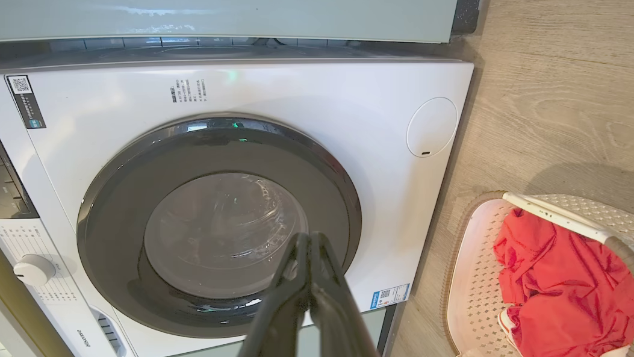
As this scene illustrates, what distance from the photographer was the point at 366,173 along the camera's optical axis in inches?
21.99

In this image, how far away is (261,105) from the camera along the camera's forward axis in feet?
1.467

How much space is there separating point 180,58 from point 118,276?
14.42 inches

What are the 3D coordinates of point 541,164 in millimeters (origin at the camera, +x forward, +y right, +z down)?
(465, 347, -21)

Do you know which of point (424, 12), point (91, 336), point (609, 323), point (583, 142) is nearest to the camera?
point (609, 323)

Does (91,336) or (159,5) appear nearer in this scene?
(159,5)

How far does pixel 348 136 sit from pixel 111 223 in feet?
1.305

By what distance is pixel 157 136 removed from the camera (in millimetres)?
385

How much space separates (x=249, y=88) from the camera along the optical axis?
1.422ft

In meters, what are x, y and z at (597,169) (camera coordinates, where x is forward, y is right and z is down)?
(0.391, 0.370, -0.012)

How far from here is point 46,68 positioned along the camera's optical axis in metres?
0.359

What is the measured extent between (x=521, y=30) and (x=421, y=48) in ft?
0.502

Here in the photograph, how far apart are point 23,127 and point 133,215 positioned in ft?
0.599

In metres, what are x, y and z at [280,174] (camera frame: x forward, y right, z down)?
(0.478, -0.061, -0.006)

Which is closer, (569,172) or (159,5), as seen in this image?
(159,5)

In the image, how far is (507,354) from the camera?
0.445 metres

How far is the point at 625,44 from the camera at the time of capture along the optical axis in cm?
34.8

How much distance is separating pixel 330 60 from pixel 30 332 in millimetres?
704

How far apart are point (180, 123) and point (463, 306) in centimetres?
52.5

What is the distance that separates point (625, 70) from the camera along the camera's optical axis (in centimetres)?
35.3

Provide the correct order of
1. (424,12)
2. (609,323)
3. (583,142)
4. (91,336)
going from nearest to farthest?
(609,323)
(583,142)
(424,12)
(91,336)

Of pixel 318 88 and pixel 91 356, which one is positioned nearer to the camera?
pixel 318 88

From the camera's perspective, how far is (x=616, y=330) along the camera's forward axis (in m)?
0.326
